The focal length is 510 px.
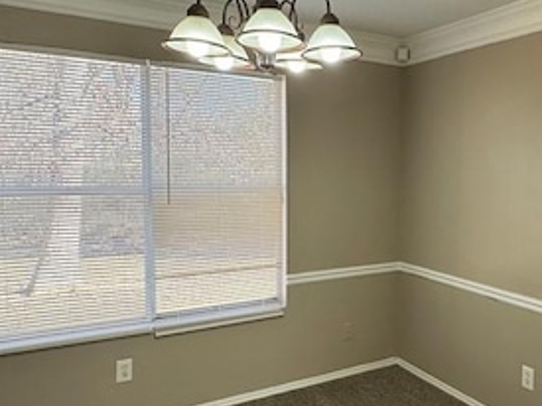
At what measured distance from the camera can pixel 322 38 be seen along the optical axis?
1660 mm

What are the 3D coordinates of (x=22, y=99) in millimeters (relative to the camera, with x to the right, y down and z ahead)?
(-1201, -526, 2982)

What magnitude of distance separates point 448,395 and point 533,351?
83 cm

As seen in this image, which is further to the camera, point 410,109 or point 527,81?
point 410,109

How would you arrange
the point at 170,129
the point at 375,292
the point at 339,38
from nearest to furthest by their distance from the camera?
the point at 339,38
the point at 170,129
the point at 375,292

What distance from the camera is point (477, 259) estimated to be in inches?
123

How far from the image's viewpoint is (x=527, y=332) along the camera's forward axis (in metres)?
2.77

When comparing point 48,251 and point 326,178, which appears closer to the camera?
point 48,251

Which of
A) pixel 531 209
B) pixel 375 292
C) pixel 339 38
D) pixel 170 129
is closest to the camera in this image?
pixel 339 38

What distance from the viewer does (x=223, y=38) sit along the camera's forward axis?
5.66 feet

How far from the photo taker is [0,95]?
2.95 metres

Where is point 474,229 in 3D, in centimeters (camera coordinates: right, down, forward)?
(135, 18, 317)

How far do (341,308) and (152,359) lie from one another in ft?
4.26

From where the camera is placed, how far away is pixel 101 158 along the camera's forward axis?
3124 mm

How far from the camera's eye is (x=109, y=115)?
3135 millimetres

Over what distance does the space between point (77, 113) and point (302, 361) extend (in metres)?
2.11

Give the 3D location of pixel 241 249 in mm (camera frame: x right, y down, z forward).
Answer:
(-146, 307, 3492)

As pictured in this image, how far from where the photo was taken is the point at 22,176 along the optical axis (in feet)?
9.84

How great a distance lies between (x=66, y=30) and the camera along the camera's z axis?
3.04m

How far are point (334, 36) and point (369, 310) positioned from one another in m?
2.65

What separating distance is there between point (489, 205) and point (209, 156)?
1783 mm

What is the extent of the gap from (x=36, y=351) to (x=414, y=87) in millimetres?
2879

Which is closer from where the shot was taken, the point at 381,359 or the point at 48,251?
the point at 48,251
